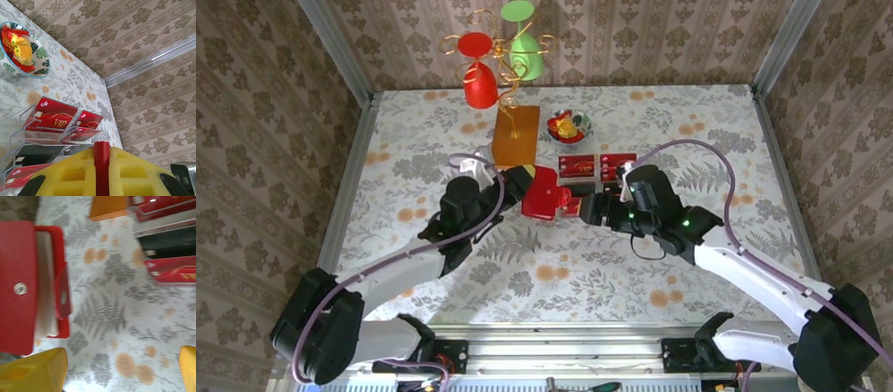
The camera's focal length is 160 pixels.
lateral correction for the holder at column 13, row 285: 3.5 inches left
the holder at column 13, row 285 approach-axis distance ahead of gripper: 2.0 inches
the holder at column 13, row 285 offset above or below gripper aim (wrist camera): 0.9 inches up
